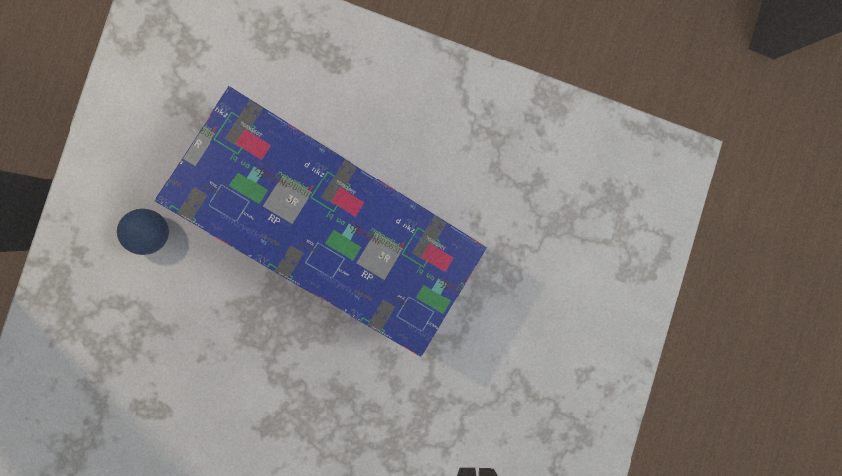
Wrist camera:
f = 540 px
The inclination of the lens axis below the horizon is 82°.
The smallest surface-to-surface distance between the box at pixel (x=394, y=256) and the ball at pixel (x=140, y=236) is 0.018m.
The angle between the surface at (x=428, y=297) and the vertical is 90°.
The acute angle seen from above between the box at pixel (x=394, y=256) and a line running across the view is 31°.
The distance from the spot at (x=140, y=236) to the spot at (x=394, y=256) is 0.213m.
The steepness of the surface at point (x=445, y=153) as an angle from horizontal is 0°.
